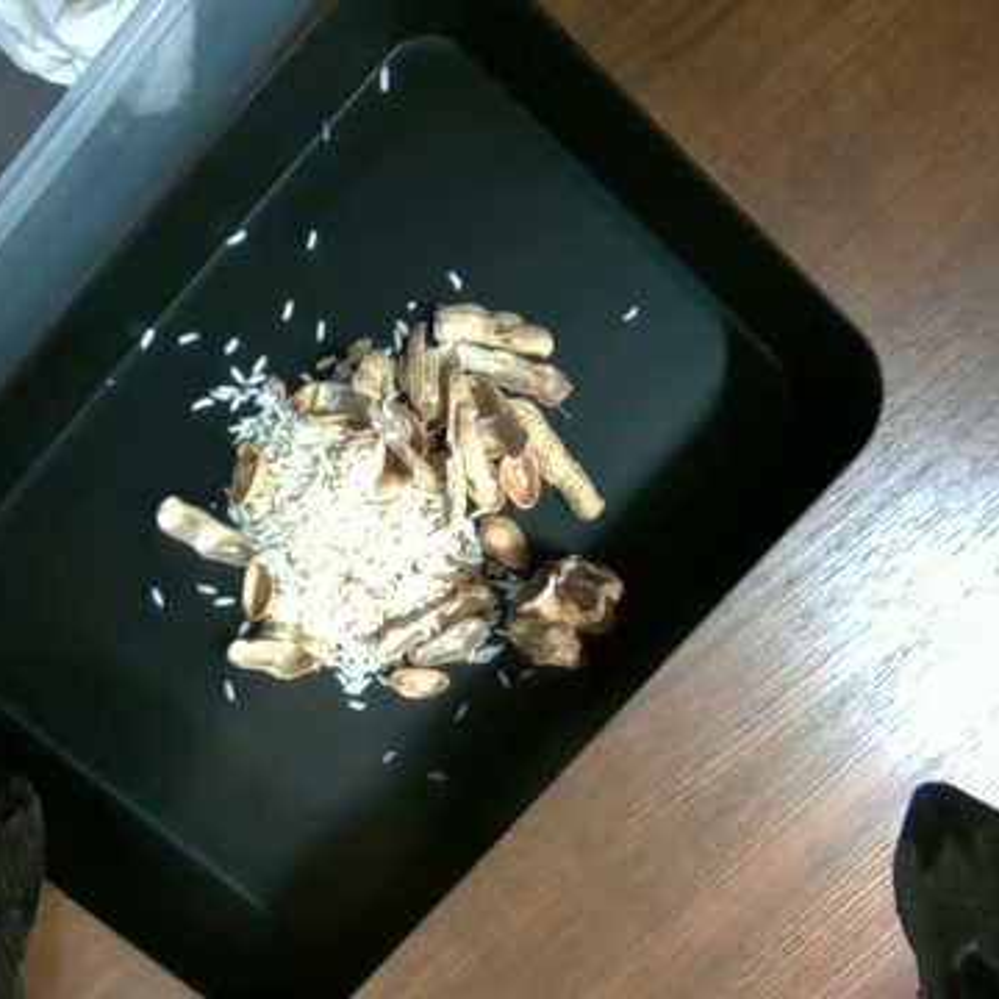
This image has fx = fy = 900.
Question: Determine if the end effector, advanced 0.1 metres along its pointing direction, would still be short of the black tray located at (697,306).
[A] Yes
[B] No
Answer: A

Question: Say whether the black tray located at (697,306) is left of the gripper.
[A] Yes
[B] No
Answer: B

